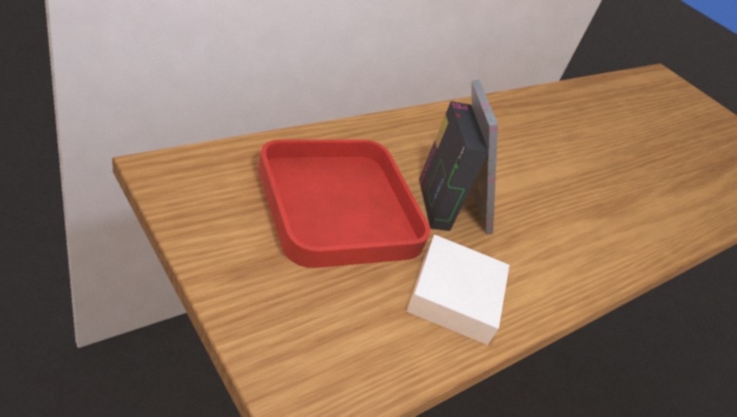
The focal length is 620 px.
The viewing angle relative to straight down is 50°.
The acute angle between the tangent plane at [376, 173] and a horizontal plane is 0°.
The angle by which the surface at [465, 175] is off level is 90°.
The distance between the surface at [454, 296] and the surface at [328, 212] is 8.8 in.
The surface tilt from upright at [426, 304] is 1°.
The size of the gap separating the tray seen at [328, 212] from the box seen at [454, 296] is 0.2 in.
